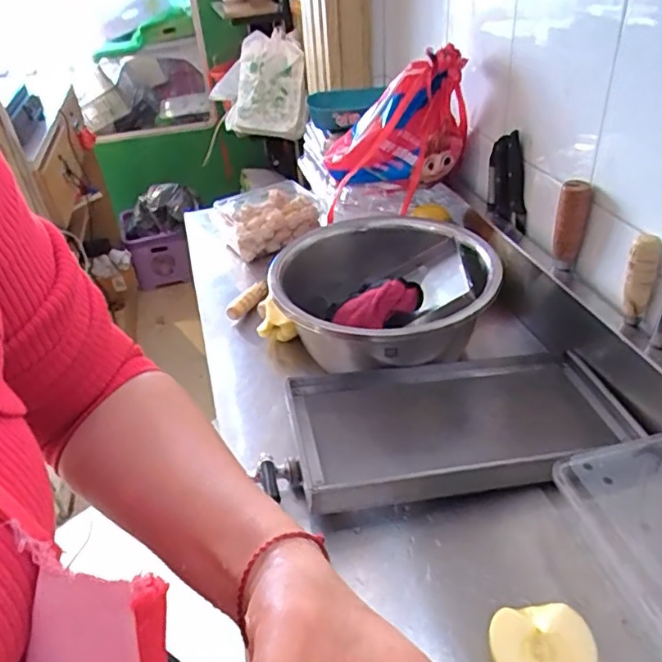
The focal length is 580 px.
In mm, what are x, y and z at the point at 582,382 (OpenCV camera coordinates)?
(286, 58, 659)

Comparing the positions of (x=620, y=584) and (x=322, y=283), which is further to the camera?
(x=322, y=283)

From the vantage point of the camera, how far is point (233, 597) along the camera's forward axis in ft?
0.839

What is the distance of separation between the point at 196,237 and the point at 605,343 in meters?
0.757

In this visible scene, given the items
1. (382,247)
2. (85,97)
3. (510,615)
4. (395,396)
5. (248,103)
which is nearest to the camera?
(510,615)

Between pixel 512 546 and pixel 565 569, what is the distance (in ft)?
0.154

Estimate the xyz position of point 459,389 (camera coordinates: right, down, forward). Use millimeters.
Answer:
(144, 66, 651)

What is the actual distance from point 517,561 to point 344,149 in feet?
2.137

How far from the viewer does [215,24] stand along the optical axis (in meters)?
2.318

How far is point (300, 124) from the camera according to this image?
76.74 inches

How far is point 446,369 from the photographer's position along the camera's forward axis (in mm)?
669

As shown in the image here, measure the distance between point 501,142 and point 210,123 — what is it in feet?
6.554

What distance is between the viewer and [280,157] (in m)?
2.576

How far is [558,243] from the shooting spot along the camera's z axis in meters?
0.708

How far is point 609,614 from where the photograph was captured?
468 millimetres

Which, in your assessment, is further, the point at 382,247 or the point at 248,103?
the point at 248,103

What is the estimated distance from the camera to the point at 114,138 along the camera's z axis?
2.375 metres

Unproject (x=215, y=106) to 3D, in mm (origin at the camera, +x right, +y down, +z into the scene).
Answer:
(-496, -969, 2502)

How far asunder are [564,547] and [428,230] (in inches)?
17.41

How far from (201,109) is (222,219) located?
180.7 centimetres

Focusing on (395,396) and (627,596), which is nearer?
(627,596)

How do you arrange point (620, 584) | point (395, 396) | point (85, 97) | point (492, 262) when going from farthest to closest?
point (85, 97) > point (492, 262) > point (395, 396) > point (620, 584)

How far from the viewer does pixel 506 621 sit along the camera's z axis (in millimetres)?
430
